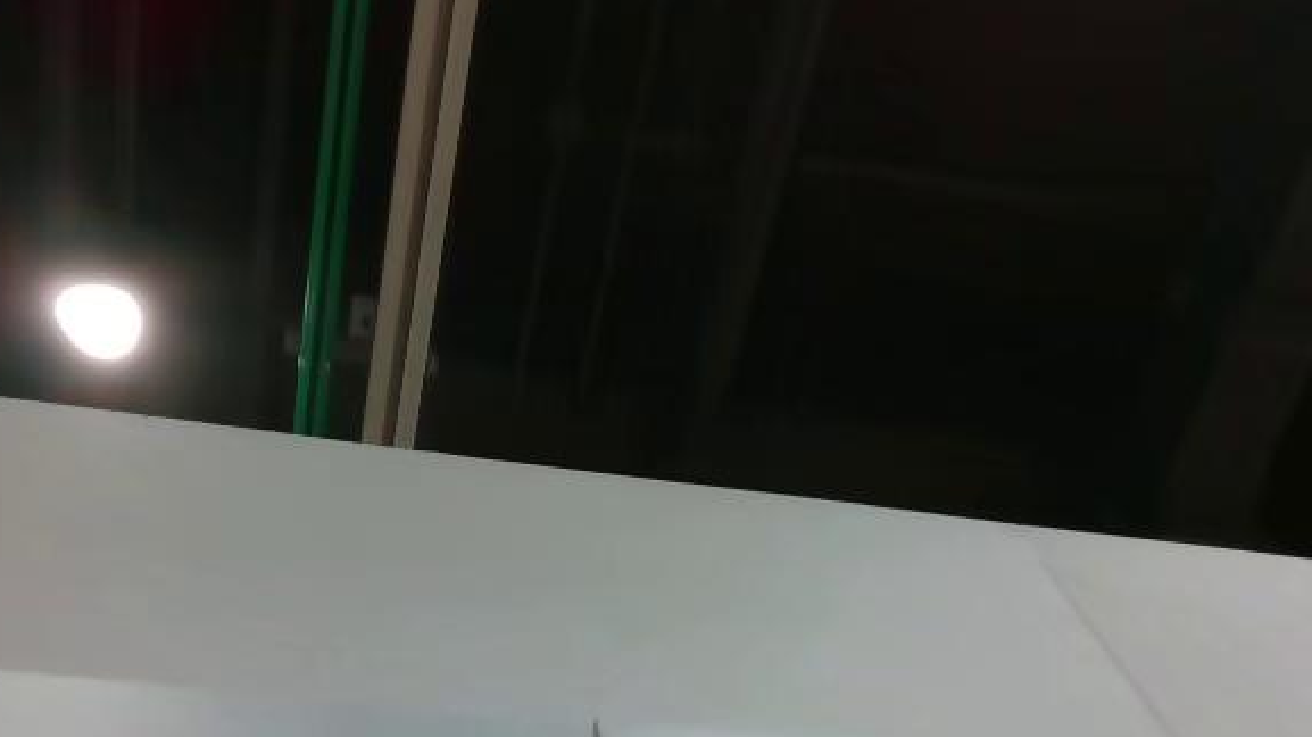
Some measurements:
Question: Please determine how far apart the ceiling lamp located at (x=98, y=319) and the green pipe located at (x=324, y=205) are. Roughly is fine. Answer in a sentence.
Answer: From the ceiling lamp located at (x=98, y=319) to the green pipe located at (x=324, y=205) it is 0.4 metres.

